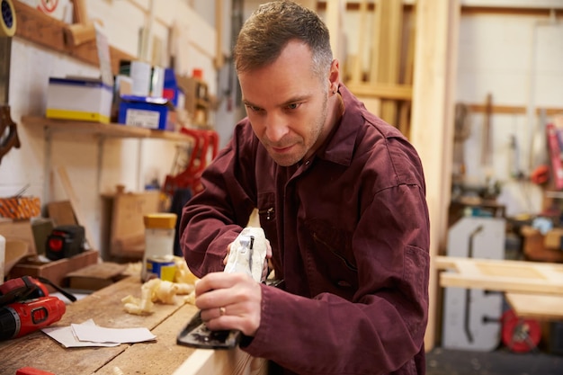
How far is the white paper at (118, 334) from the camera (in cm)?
146.3
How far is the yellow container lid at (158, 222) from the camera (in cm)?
219.3
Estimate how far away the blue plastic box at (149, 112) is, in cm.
257.2
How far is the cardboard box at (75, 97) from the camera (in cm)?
231.1
